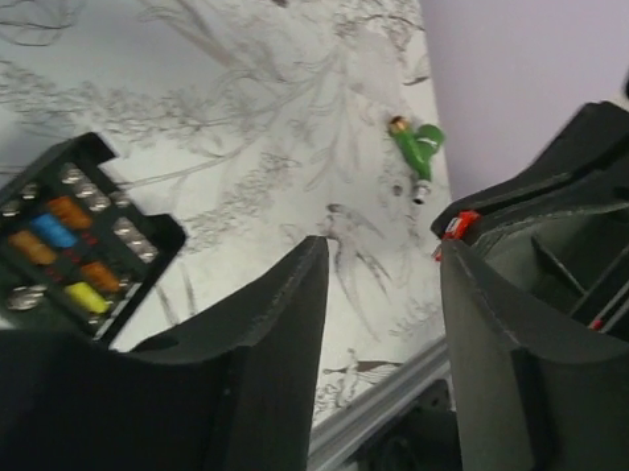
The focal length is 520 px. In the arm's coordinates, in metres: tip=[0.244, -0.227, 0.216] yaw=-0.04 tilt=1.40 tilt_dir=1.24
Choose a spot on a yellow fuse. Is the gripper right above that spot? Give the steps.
Yellow fuse: pixel (78, 292)
Spot straight below the gripper: (27, 296)
Offset right in the picture ≈ 0.019 m
Offset up in the picture ≈ 0.004 m
Picture right, in the arm's axes = (cos(yaw), sin(yaw)) = (cos(-0.04), sin(-0.04)) = (0.999, -0.040)
Picture up, in the arm's axes = (-sin(yaw), cos(yaw)) = (0.040, 0.999)
Move = offset right × picture right + offset up × picture up = 0.019 × (0.999, -0.040) + 0.004 × (0.040, 0.999) = (0.019, 0.003) m
Target = tip + move = (0.244, -0.227) + (0.019, 0.003) = (0.263, -0.224) m
Length of the move = √(0.019² + 0.003²) = 0.019 m
Lined up (within 0.02 m)? 0.019 < 0.02, so yes
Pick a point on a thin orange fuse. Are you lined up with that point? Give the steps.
Thin orange fuse: pixel (64, 209)
Spot straight below the gripper: (27, 296)
Offset right in the picture ≈ 0.003 m
Offset up in the picture ≈ 0.042 m
Picture right, in the arm's axes = (cos(yaw), sin(yaw)) = (cos(-0.04), sin(-0.04)) = (0.999, -0.040)
Picture up, in the arm's axes = (-sin(yaw), cos(yaw)) = (0.040, 0.999)
Move = offset right × picture right + offset up × picture up = 0.003 × (0.999, -0.040) + 0.042 × (0.040, 0.999) = (0.005, 0.042) m
Target = tip + move = (0.244, -0.227) + (0.005, 0.042) = (0.249, -0.185) m
Length of the move = √(0.005² + 0.042²) = 0.042 m
Lined up (within 0.02 m)? 0.042 ≥ 0.02, so no
